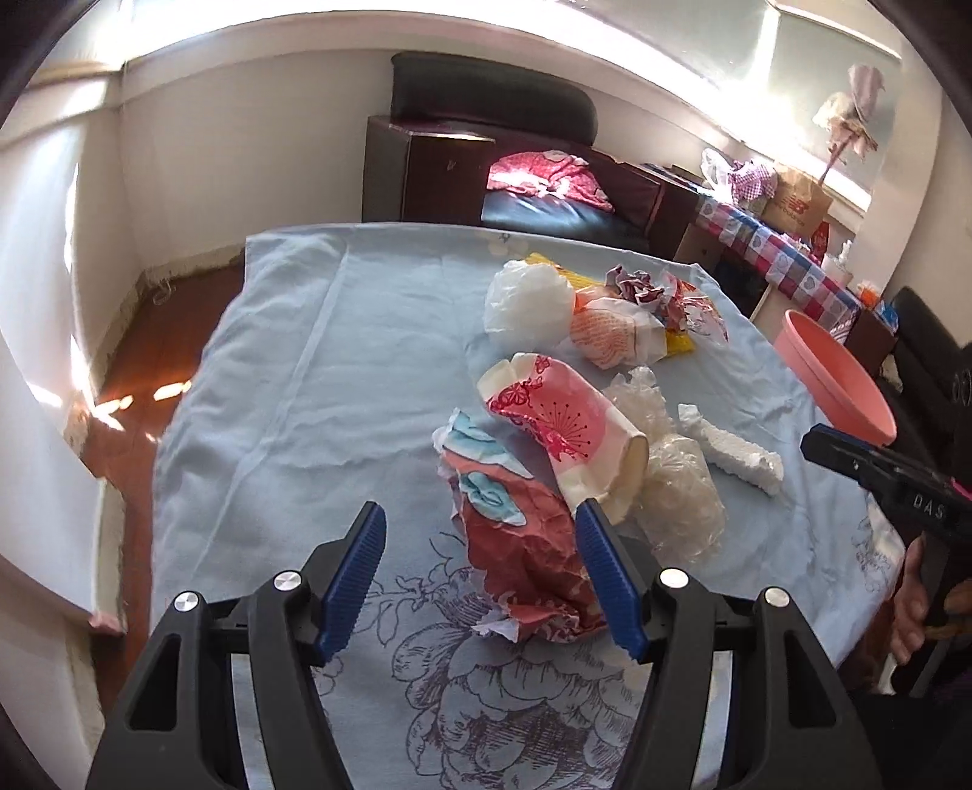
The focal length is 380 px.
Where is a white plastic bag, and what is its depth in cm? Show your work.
Location: (528, 313)
Edges: (485, 303), (572, 315)
Apparent size = sqrt((572 - 485)**2 + (315 - 303)**2) = 88 px
True size ~ 5.5 cm
Depth = focal length * true size / apparent size = 380 * 5.5 / 88 = 23.8 cm
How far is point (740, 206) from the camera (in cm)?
133.0
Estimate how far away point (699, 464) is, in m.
0.147
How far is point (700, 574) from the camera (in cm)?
15.4
